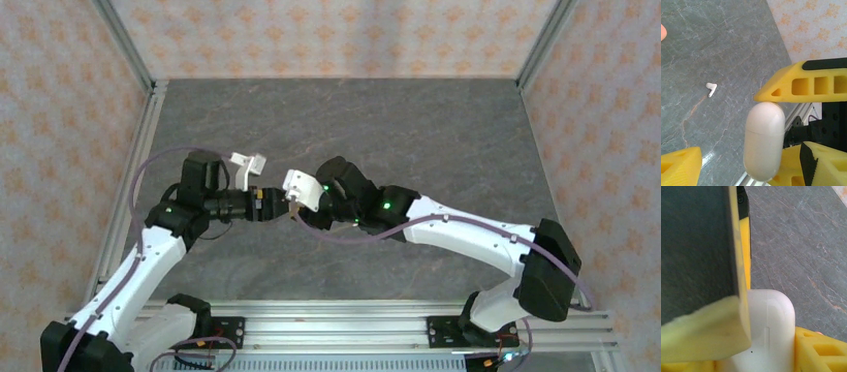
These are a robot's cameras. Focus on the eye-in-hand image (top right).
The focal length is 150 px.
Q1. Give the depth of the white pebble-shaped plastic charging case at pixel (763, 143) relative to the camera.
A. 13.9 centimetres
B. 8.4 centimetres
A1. B

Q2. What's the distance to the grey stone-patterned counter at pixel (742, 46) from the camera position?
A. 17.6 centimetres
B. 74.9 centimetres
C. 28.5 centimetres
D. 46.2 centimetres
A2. D

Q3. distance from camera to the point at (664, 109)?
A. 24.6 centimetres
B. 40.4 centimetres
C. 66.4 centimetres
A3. A

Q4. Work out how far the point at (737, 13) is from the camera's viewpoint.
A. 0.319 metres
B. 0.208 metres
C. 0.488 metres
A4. C

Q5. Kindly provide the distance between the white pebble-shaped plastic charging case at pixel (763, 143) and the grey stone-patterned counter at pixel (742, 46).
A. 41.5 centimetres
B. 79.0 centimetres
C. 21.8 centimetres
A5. A

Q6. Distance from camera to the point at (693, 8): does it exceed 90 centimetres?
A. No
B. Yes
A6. A

